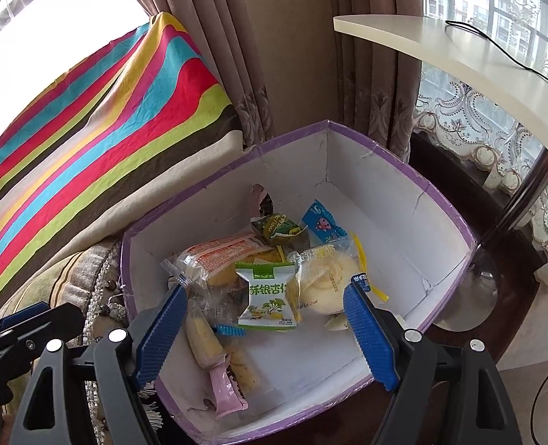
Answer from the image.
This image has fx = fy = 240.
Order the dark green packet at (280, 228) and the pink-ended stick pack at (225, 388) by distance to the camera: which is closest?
The pink-ended stick pack
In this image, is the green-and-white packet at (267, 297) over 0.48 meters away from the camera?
No
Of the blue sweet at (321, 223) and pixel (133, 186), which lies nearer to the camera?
Pixel (133, 186)
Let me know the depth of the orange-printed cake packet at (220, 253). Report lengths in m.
0.255 meters
